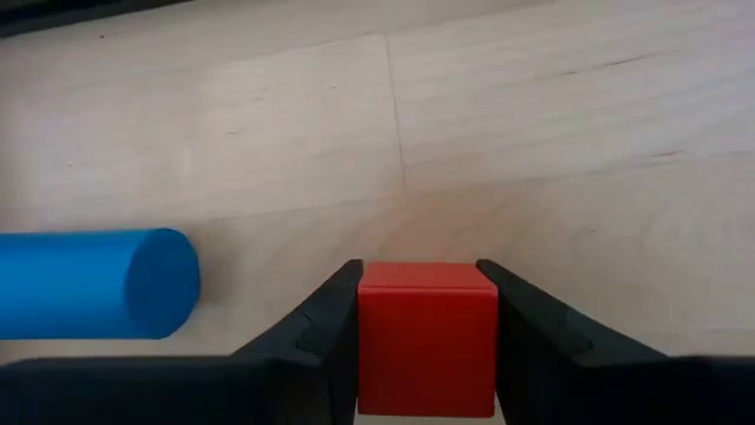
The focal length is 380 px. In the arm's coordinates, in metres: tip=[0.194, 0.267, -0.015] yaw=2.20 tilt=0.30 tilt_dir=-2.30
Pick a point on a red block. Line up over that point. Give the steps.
Red block: pixel (426, 337)
Spot straight below the gripper: (416, 283)
Gap right in the picture ≈ 0.001 m
Gap up in the picture ≈ -0.002 m
Picture right, in the arm's axes = (cos(yaw), sin(yaw)) = (cos(2.20), sin(2.20)) = (-0.589, 0.808)
Picture up, in the arm's axes = (-sin(yaw), cos(yaw)) = (-0.808, -0.589)
Move = gap right * picture right + gap up * picture up = 0.001 * (-0.589, 0.808) + (-0.002) * (-0.808, -0.589) = (0.001, 0.002) m
Goal = tip + move = (0.194, 0.267) + (0.001, 0.002) = (0.195, 0.269) m
Distance to move = sqrt(0.001^2 + 0.002^2) = 0.002 m
Lined up already (within 0.02 m)? 0.002 < 0.02, so yes
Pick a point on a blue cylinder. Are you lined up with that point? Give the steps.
Blue cylinder: pixel (96, 283)
Spot straight below the gripper: (416, 283)
Gap right in the picture ≈ -0.069 m
Gap up in the picture ≈ 0.007 m
Picture right, in the arm's axes = (cos(yaw), sin(yaw)) = (cos(2.20), sin(2.20)) = (-0.589, 0.808)
Picture up, in the arm's axes = (-sin(yaw), cos(yaw)) = (-0.808, -0.589)
Move = gap right * picture right + gap up * picture up = -0.069 * (-0.589, 0.808) + 0.007 * (-0.808, -0.589) = (0.035, -0.060) m
Goal = tip + move = (0.194, 0.267) + (0.035, -0.060) = (0.229, 0.207) m
Distance to move = sqrt(0.035^2 + (-0.060)^2) = 0.069 m
Lined up (within 0.02 m)? 0.069 >= 0.02, so no
